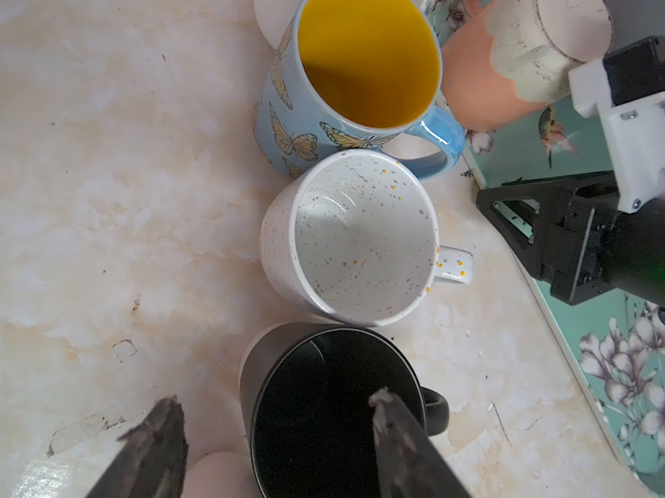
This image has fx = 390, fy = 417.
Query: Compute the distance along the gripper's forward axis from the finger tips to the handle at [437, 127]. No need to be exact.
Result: 15 centimeters along the approach axis.
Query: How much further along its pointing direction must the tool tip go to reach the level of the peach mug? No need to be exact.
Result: Still 23 centimeters.
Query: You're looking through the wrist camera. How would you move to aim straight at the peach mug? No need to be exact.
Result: That's 18 centimeters right and 6 centimeters up.
